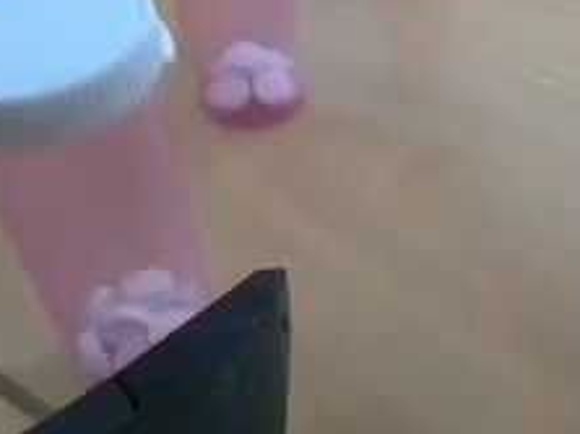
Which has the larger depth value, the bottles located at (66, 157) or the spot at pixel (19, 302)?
the spot at pixel (19, 302)

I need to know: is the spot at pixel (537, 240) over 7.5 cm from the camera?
yes

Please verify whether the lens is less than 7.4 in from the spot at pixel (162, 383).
yes

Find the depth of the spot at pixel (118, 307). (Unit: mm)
119 mm

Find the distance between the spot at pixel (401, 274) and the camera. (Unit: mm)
142 mm

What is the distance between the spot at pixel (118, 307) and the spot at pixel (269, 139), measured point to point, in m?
0.060 m

